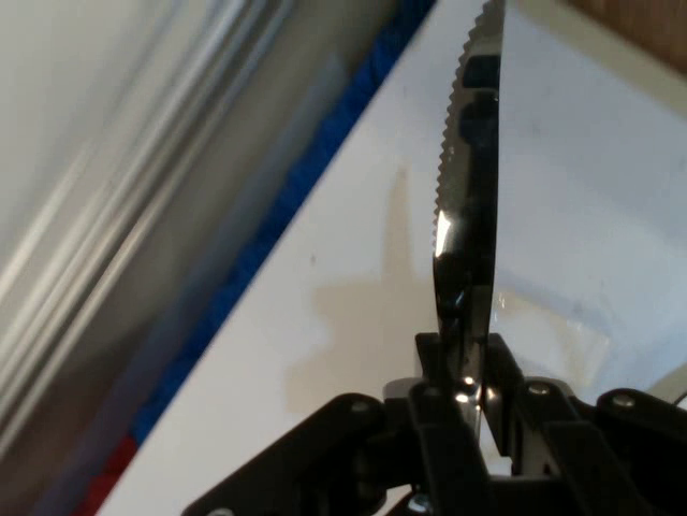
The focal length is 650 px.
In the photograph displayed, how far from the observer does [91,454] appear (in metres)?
0.847

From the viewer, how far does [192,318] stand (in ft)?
2.738

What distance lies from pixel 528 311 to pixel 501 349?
21.4 centimetres

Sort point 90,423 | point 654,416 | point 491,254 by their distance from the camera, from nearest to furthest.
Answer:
point 654,416 < point 491,254 < point 90,423

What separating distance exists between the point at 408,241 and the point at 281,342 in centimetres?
10.5

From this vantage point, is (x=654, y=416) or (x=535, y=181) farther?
(x=535, y=181)

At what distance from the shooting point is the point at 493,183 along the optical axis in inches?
5.77

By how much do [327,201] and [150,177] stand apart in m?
0.151

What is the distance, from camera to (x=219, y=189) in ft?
2.311

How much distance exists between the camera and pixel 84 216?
48.9 cm

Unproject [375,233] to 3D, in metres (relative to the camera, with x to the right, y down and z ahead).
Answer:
(0.019, -0.015, 0.407)

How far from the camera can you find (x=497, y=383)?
0.505ft

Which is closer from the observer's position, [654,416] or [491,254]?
[654,416]

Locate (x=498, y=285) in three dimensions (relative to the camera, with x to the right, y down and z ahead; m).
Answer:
(0.090, 0.016, 0.379)

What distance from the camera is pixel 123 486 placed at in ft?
1.466

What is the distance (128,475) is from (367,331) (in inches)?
7.75

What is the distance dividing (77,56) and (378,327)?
1.017ft

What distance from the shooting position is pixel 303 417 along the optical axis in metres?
0.410

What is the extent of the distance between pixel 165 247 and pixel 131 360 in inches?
7.12

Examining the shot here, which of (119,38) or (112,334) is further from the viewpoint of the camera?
(112,334)

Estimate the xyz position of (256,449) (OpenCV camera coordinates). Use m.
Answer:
(-0.057, 0.124, 0.418)

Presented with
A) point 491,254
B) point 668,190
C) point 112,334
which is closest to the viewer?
point 491,254

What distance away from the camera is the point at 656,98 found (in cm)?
36.2
